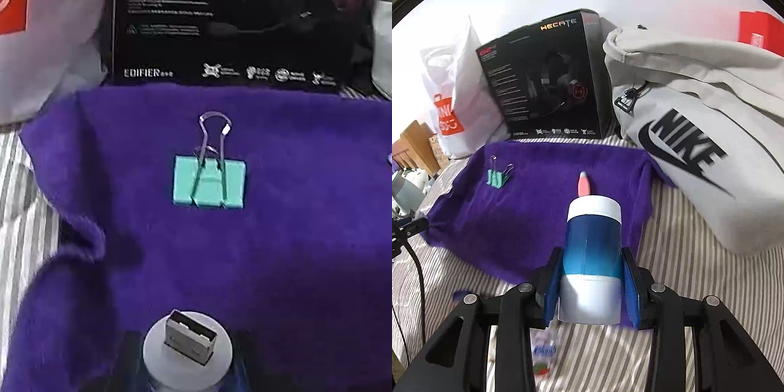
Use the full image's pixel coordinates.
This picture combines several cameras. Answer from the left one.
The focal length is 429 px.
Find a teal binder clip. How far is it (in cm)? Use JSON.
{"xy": [209, 183], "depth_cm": 24.9}
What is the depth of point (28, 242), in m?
0.231
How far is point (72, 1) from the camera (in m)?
0.243
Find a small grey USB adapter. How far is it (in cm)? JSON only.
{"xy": [186, 358], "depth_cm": 10.0}
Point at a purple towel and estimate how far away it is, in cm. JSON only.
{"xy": [331, 253], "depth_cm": 24.0}
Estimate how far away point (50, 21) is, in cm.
23.5
